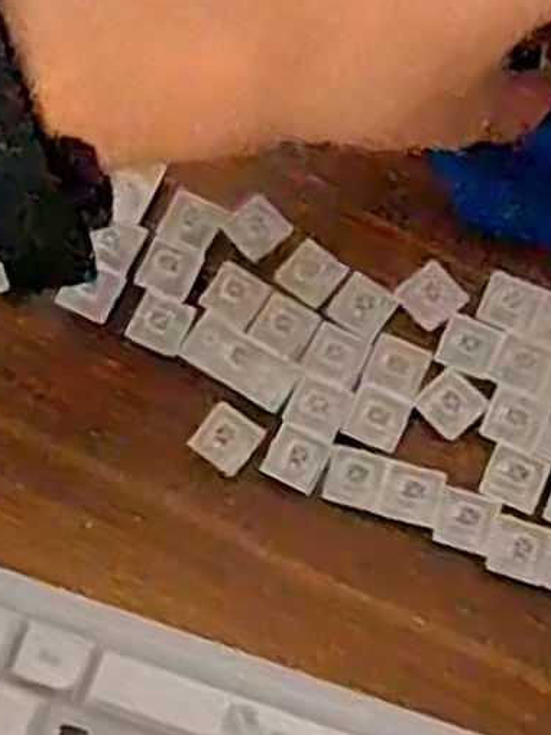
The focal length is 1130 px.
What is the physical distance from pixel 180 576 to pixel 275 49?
0.533 ft

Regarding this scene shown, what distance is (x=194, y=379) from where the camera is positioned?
355mm

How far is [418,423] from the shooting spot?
352mm

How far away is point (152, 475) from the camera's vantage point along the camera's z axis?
352 mm

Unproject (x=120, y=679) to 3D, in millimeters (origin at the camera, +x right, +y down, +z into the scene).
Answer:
(-45, 90, 321)

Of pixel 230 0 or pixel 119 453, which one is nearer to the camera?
pixel 230 0

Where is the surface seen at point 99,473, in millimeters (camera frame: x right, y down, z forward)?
(-56, 34, 355)

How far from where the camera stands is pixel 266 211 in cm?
37.2

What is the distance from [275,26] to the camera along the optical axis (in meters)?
0.26

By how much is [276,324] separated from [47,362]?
2.95 inches

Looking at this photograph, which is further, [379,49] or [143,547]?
[143,547]

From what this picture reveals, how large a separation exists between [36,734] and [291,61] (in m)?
0.20

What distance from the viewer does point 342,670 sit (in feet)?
1.10

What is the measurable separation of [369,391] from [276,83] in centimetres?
11.8

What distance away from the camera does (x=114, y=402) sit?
357mm

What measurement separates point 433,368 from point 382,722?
109 millimetres

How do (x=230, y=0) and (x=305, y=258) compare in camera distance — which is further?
(x=305, y=258)

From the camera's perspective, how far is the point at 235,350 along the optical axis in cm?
35.7

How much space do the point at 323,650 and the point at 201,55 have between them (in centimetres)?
17.8

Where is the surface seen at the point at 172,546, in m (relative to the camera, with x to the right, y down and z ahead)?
(-0.032, 0.055, 0.347)

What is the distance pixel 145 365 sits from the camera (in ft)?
1.17
